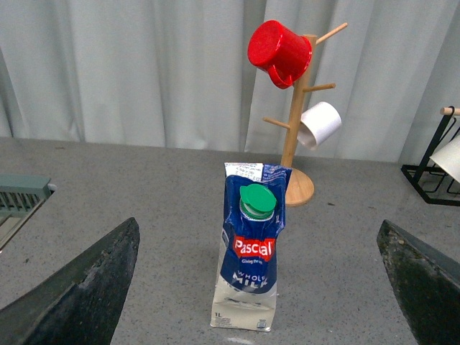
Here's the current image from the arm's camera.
Distance and direction, both horizontal and vertical, from the gripper's aim to the red cup? In millimeters, please. right: 59 and up: 19
What is the forward (approach-axis) distance from the jaw tips to the red cup? In millimeters, please. Number only. 343
How far does the hand have to reach forward to get level with the milk? In millimeters, please. Number only. 103
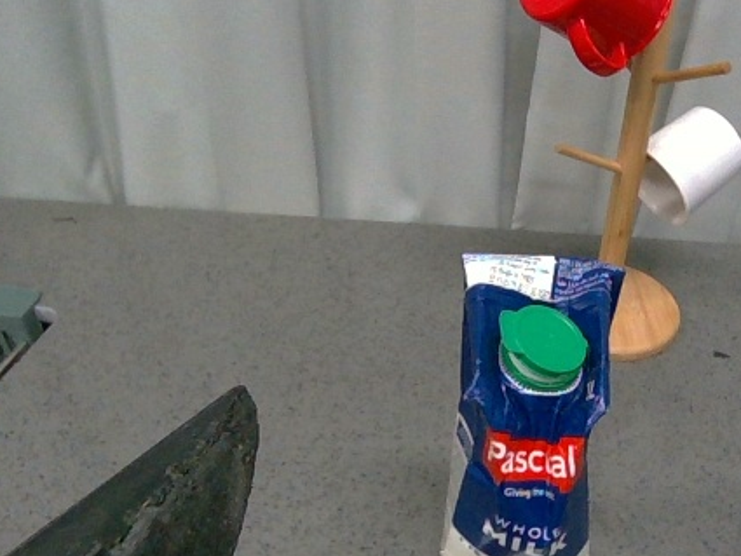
What is the forward (approach-axis) distance from the jaw tips to the carton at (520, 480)? In millimeters, please. Number only. 104
